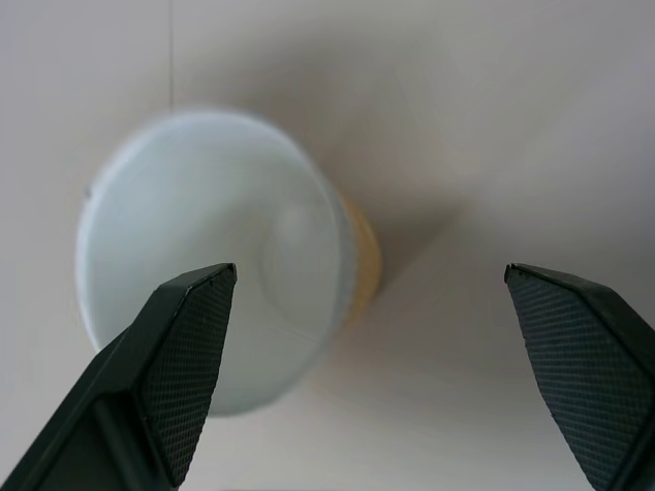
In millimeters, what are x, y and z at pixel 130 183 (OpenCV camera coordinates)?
(-56, -18, 115)

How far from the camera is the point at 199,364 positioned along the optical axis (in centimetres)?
7.8

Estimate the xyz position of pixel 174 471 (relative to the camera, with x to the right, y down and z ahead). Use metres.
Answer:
(-0.025, 0.038, 0.067)

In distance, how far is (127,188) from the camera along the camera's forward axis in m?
0.115

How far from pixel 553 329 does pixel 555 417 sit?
0.059ft

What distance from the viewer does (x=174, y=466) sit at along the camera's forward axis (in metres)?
0.067

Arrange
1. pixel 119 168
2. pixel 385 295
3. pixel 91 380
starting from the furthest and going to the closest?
pixel 385 295 > pixel 119 168 > pixel 91 380

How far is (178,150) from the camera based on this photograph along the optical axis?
11.3 cm

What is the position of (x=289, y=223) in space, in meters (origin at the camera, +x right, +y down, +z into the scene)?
(-0.015, -0.009, 0.166)

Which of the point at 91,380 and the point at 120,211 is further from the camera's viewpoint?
the point at 120,211

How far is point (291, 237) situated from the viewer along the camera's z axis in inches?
6.59

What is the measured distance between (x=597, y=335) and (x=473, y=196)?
0.300 feet

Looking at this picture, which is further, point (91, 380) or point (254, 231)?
point (254, 231)

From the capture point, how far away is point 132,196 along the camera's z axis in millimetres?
118

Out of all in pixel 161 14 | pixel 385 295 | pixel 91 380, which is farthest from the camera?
pixel 161 14

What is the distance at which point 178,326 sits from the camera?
0.068m

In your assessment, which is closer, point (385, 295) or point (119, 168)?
point (119, 168)

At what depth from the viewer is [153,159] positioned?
0.112 meters

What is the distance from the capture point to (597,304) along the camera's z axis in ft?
0.236

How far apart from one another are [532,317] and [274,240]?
0.105 meters

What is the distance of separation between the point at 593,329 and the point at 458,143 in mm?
102

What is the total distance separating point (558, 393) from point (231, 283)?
0.249ft

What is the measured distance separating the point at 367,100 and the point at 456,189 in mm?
52
